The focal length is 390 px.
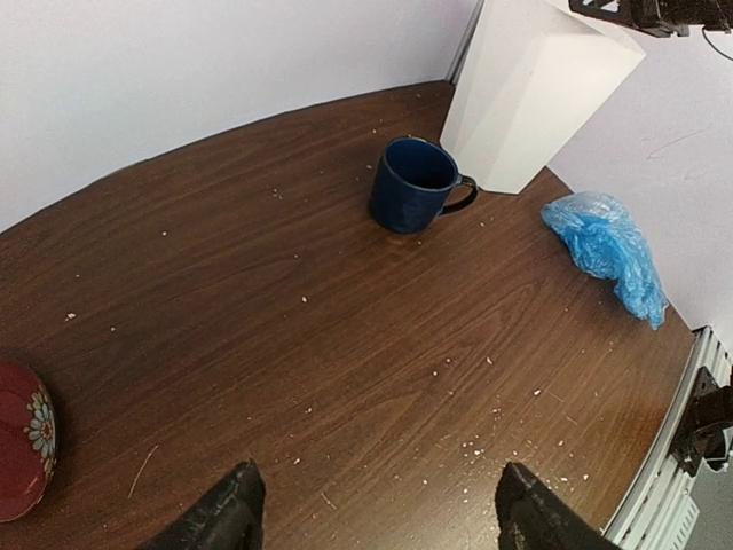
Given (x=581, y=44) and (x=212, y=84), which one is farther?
(x=212, y=84)

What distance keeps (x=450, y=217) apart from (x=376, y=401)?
26.9cm

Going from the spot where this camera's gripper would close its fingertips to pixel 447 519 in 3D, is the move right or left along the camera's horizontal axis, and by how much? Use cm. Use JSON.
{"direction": "right", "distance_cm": 6.4}

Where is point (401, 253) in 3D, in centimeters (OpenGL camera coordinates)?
(2.9, 3.8, -44.7)

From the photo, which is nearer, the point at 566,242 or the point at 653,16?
the point at 653,16

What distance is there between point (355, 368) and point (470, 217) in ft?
0.888

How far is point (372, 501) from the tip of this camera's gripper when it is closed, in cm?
24.8

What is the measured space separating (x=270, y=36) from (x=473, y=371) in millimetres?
483

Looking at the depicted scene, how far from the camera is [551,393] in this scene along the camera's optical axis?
39.8 centimetres

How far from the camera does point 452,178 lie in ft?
1.379

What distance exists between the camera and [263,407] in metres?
0.323

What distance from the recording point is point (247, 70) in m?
0.444

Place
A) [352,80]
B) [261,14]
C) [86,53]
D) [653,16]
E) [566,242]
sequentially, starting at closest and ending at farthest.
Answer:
[653,16]
[86,53]
[261,14]
[566,242]
[352,80]

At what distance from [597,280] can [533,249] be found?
0.120 metres

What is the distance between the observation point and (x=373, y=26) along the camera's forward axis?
51.2cm

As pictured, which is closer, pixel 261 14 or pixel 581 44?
pixel 581 44

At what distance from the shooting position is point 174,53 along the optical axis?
13.92 inches

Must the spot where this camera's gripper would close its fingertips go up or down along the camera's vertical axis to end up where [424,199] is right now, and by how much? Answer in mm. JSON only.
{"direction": "up", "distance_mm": 146}

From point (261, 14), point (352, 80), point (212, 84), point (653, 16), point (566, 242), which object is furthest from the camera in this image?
point (352, 80)

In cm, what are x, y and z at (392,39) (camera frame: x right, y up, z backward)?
(2.7, 41.4, -55.7)

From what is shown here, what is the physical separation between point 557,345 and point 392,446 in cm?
24.3

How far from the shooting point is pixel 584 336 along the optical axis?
0.454 m

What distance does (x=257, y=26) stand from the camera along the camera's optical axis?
39.7 centimetres

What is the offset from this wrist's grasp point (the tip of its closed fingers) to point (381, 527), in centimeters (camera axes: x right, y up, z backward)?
(0.4, -15.7, -19.8)

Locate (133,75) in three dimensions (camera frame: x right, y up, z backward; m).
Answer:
(-0.280, 0.243, -0.338)

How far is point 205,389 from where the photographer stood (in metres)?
0.317

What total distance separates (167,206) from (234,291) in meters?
0.146
